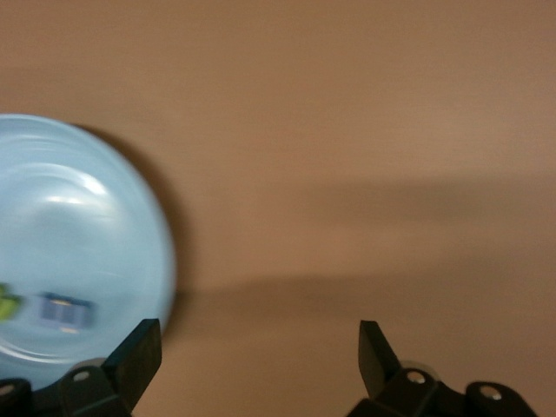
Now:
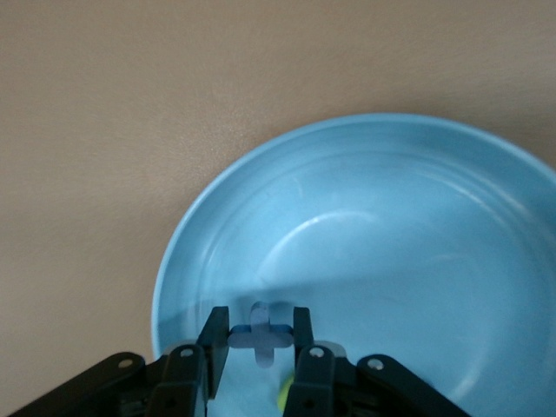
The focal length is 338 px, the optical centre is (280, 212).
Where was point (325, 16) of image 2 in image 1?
[49, 49]
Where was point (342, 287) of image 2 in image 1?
[41, 231]
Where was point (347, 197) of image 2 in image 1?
[49, 170]
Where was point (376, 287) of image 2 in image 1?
[64, 234]
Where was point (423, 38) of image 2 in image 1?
[109, 77]
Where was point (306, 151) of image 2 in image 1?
[15, 133]
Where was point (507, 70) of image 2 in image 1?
[156, 108]
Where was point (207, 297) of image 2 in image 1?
out of view
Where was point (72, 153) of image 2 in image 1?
out of view
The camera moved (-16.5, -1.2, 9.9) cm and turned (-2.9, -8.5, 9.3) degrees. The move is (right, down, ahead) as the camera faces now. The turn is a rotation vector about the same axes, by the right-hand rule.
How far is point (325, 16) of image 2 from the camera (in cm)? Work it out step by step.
In image 1: (49, 49)
Lens distortion: small
Without the rotation = (49, 49) rotated by (2.9, 8.5, -9.3) degrees = (90, 76)
Disparity in x = 90 - 325 = -235 px
Pixels from centre = 90 - 280 = -190 px
Depth = (focal length × move right - pixels from centre × move ahead) / disparity = (338 × (-16.5) - (-190) × 9.9) / (-235) = (-5577 - (-1881)) / (-235) = -3696 / (-235) = 15.7 cm
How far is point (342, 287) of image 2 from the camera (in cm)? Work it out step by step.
In image 1: (41, 231)
Lens distortion: small
Without the rotation = (41, 231) rotated by (2.9, 8.5, -9.3) degrees = (114, 244)
Disparity in x = 114 - 342 = -228 px
Pixels from centre = 114 - 280 = -166 px
Depth = (focal length × move right - pixels from centre × move ahead) / disparity = (338 × (-16.5) - (-166) × 9.9) / (-228) = (-5577 - (-1643.4)) / (-228) = -3933.6 / (-228) = 17.3 cm
